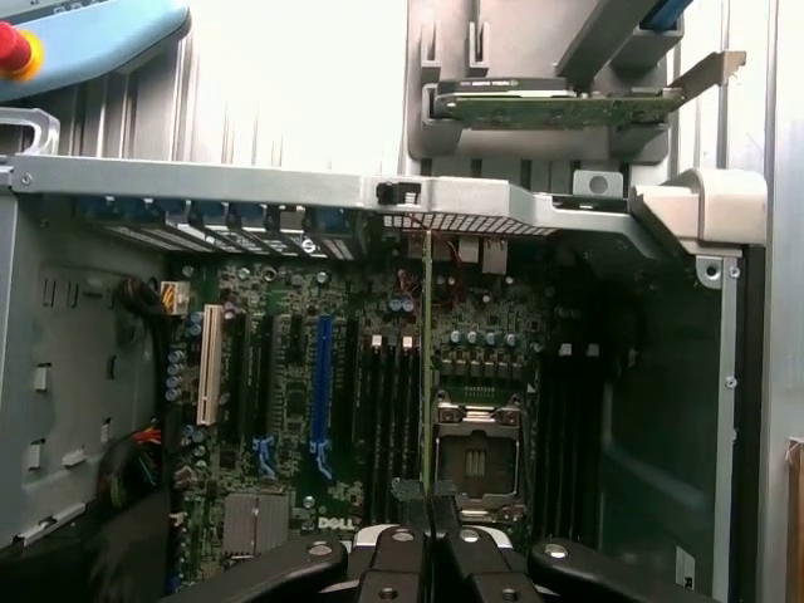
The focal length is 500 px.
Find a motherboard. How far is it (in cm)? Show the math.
Pixel: (294, 382)
Endpoints: (183, 422), (538, 418)
Span in the image = √((538 - 183)² + (422 - 418)²) = 355 px
Actual span ≈ 26.1 cm
Distance = focal length · actual span / span in the image = 500 · 26.1 / 355 = 36.8 cm
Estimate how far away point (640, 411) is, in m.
0.316
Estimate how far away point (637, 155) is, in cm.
39.2
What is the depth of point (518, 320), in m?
0.368
